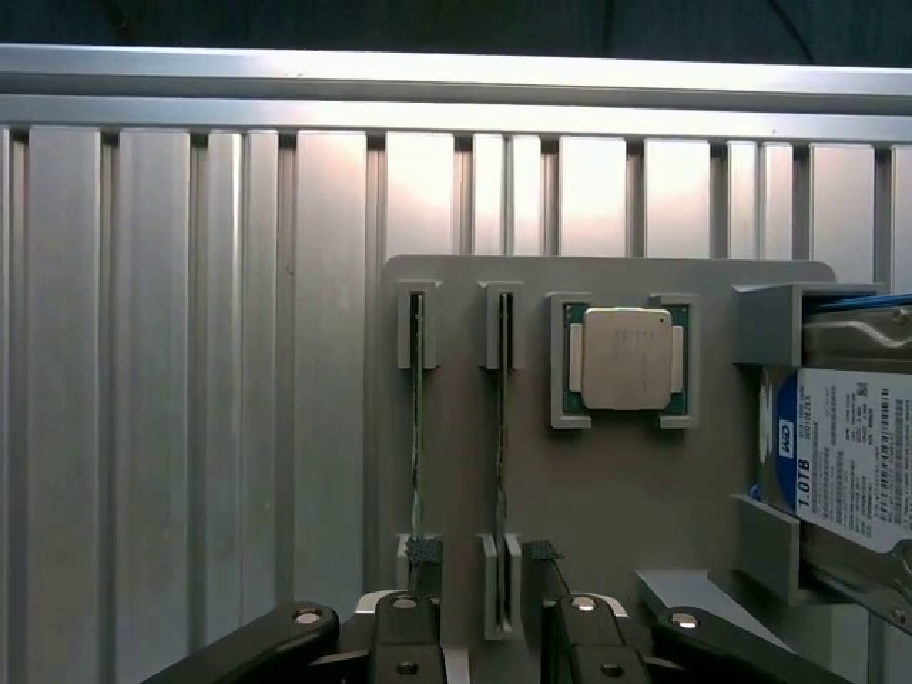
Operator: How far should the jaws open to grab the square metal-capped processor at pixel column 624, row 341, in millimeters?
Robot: 38 mm.
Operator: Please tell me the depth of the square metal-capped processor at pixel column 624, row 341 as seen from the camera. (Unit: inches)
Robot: 9 in.
